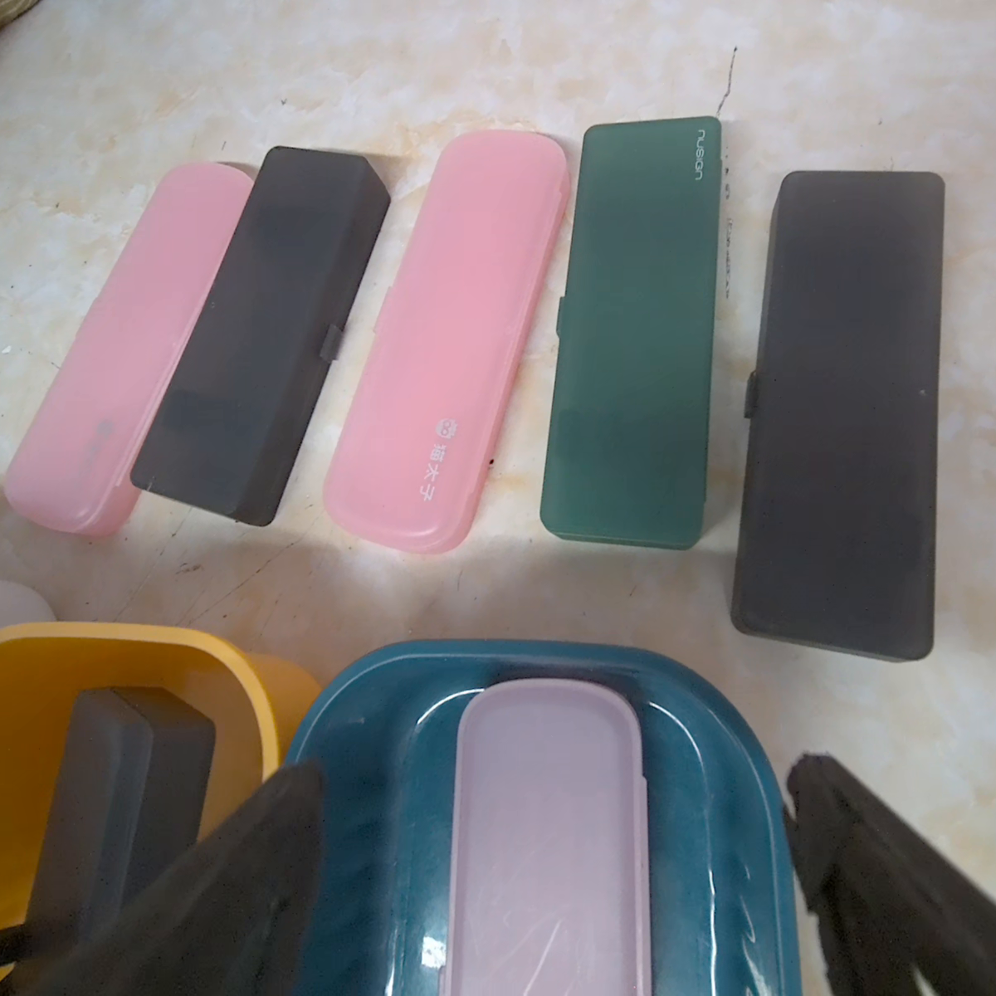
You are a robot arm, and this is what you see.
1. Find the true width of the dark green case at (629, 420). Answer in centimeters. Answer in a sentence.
A gripper closing on the dark green case at (629, 420) needs an opening of about 7.3 cm.
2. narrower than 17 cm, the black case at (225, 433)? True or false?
True.
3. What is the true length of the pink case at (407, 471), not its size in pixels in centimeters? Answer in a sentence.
Based on the photo, the length of the pink case at (407, 471) is estimated at 22.4 cm.
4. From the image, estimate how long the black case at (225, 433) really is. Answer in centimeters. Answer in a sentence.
The length of the black case at (225, 433) is about 20.3 cm.
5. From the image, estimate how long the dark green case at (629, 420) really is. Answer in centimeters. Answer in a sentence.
Measured along its longest side, the dark green case at (629, 420) is about 20.6 cm.
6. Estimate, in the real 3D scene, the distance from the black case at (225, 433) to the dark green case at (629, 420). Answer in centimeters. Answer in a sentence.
The black case at (225, 433) and the dark green case at (629, 420) are 21.0 cm apart.
